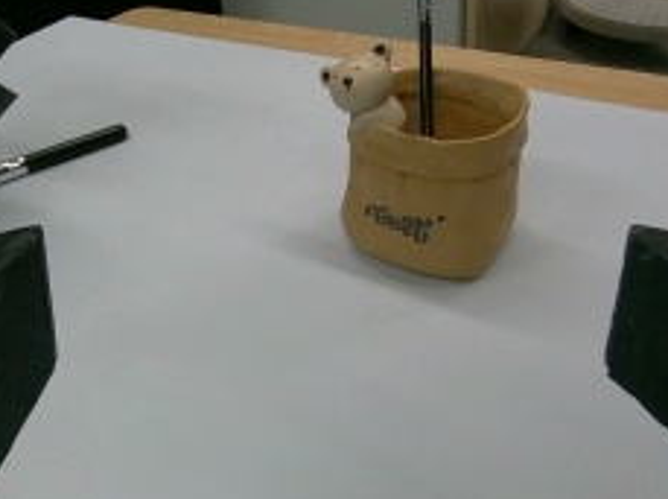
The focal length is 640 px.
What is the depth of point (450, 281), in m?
0.295
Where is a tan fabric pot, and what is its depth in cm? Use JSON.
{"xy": [439, 176], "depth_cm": 26.1}
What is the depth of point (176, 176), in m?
0.404
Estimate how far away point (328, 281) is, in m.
0.307
